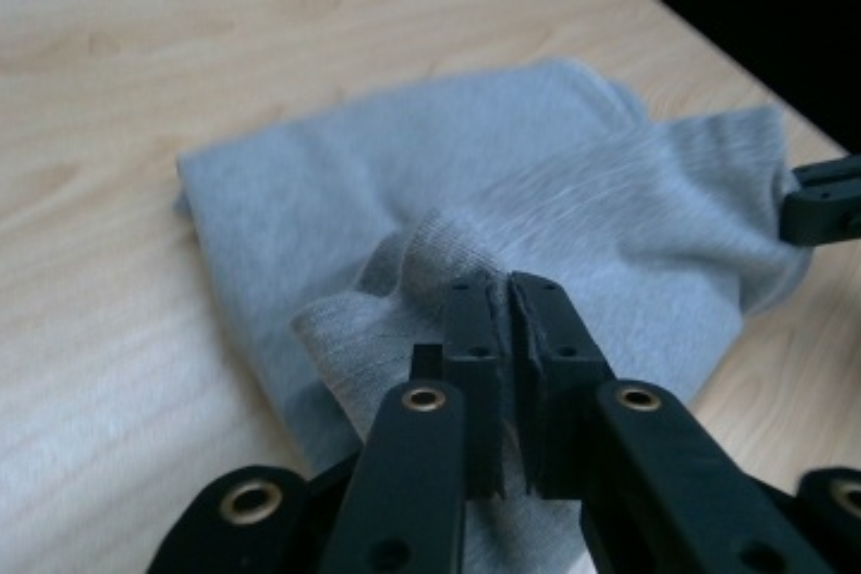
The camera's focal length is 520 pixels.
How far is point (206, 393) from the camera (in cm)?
15.5
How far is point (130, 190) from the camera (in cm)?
18.3
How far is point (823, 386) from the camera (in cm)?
25.0
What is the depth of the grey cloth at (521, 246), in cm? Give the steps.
Actual span ≈ 20.7 cm
Edge pixels: (222, 303), (781, 197)
Apparent span = √((781 − 222)² + (303 − 197)²) = 569 px
Depth = focal length × actual span ÷ apparent span = 520 × 20.7 ÷ 569 = 18.9 cm
